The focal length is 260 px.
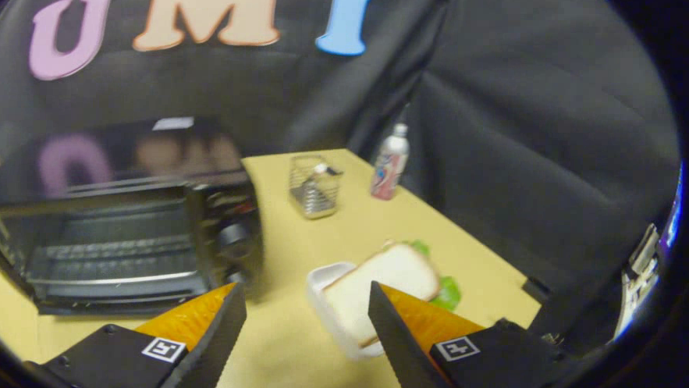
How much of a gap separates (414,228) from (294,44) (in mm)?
605

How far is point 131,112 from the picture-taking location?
0.424m

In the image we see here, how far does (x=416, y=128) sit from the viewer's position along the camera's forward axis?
3.155 ft

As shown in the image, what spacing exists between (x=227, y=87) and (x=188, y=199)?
51.6cm

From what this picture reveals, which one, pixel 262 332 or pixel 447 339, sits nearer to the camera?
pixel 447 339

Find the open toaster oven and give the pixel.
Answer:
(117, 239)

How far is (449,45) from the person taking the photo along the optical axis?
73.8 cm

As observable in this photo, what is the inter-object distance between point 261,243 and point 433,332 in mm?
188

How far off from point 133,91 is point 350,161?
639 millimetres

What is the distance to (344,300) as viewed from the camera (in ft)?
0.828

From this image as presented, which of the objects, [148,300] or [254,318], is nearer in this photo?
[148,300]

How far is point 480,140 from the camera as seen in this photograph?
774 millimetres

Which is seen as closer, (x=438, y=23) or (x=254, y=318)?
(x=254, y=318)

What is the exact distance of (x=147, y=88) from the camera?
1.364ft

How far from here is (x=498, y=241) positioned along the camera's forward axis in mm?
784

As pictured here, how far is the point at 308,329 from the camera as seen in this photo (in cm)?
26.2

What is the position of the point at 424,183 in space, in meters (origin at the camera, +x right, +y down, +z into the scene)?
(0.325, -0.045, 0.996)

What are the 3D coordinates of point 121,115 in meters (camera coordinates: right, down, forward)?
(-0.528, -0.215, 0.410)

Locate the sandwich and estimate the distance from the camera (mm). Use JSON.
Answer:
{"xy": [383, 275], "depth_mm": 250}
